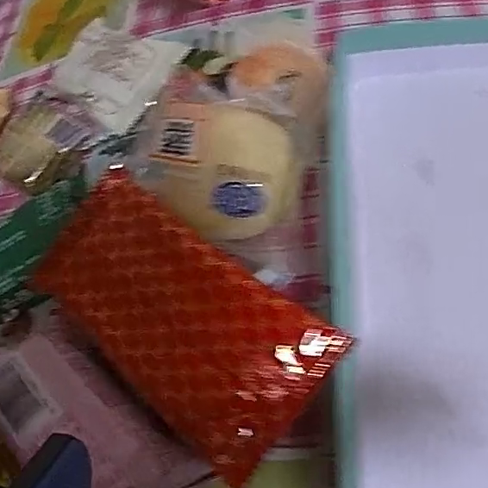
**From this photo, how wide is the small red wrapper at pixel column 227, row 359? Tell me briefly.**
The small red wrapper at pixel column 227, row 359 is approximately 5.5 cm in width.

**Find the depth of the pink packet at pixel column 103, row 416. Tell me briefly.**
The pink packet at pixel column 103, row 416 lies at roughly 15.7 cm from the camera.

